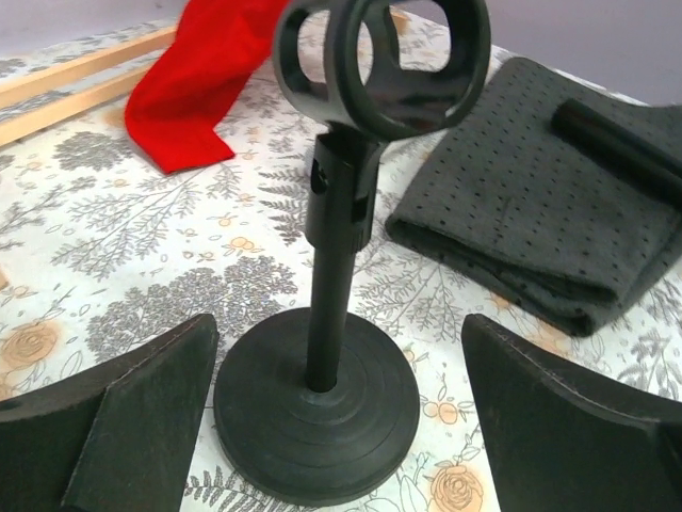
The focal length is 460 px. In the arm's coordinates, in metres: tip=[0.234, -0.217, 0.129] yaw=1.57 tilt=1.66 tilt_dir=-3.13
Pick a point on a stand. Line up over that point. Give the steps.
Stand: at (317, 405)
Spot straight below the gripper: (341, 318)
Gap right in the picture ≈ -0.003 m
Gap up in the picture ≈ 0.020 m, after correcting for the viewing angle (in raw pixels, the point is below the landing spot)
Picture right, in the arm's axes = (cos(yaw), sin(yaw)) = (cos(1.57), sin(1.57)) = (0.001, 1.000)
Picture up, in the arm's axes = (-sin(yaw), cos(yaw)) = (-1.000, 0.001)
Move = gap right × picture right + gap up × picture up = -0.003 × (0.001, 1.000) + 0.020 × (-1.000, 0.001) = (-0.020, -0.003) m
Goal = tip + move = (0.234, -0.217) + (-0.020, -0.003) = (0.214, -0.220) m
Length of the move = √((-0.020)² + (-0.003)²) = 0.02022 m
Lined up before the move (within 0.02 m)? 0.02022 ≥ 0.02, so no
